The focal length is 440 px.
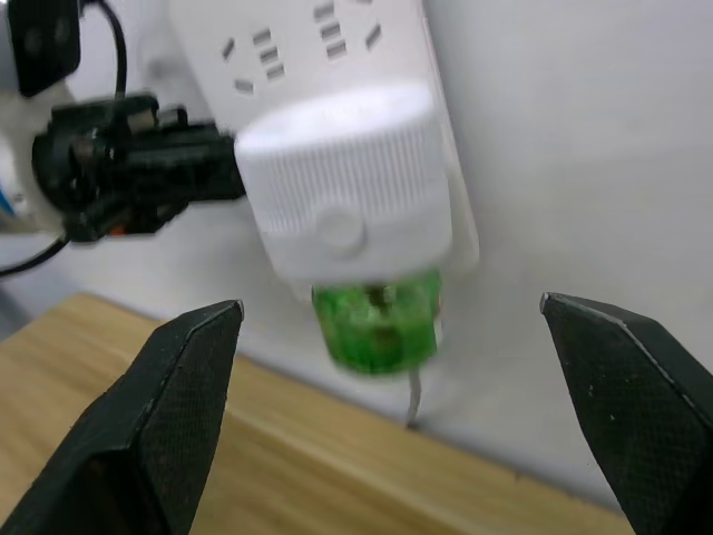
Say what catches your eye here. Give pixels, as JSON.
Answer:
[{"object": "thin cable", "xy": [414, 397]}, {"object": "bottle", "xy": [378, 322]}]

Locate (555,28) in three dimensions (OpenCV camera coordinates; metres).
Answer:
(0.075, -0.090, 0.162)

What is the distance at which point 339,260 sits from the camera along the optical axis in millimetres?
124

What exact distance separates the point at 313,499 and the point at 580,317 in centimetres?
30.3

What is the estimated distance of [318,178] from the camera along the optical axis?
0.111 m

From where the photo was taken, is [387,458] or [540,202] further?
[387,458]

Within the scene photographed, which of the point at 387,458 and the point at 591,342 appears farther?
the point at 387,458

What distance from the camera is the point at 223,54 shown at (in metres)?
0.181

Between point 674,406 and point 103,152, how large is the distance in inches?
7.67

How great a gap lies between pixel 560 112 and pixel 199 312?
16.2 centimetres

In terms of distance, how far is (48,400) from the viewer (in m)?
0.442

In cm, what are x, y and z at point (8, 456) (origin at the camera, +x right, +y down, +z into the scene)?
(-32.4, 17.6, 39.6)

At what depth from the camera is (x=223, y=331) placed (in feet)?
0.291

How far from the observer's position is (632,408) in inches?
2.76

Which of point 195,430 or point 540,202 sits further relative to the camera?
point 540,202

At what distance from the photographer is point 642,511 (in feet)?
0.224

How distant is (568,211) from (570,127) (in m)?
0.039

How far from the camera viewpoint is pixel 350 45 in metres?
0.159
